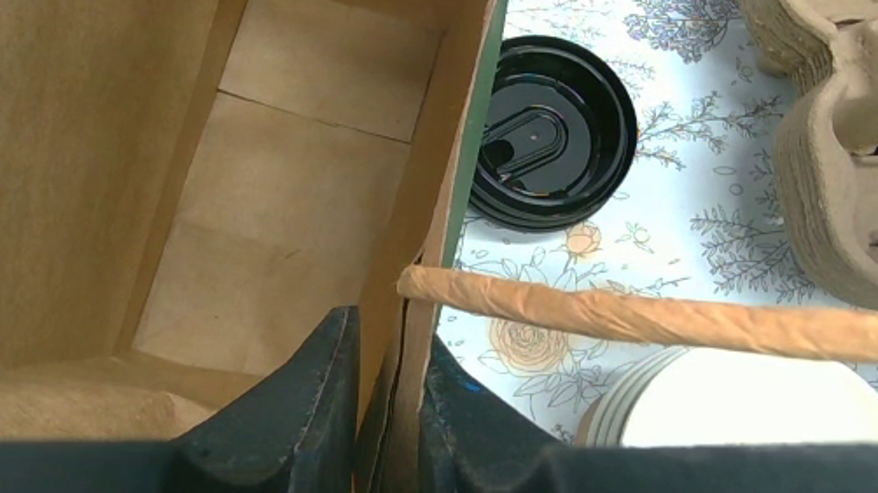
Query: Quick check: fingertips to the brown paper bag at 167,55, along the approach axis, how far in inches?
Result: 5.3 inches
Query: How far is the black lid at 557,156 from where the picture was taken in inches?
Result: 13.1 inches
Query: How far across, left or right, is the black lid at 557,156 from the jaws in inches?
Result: Right: 3.3 inches
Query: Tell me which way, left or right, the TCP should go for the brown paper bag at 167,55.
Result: Left
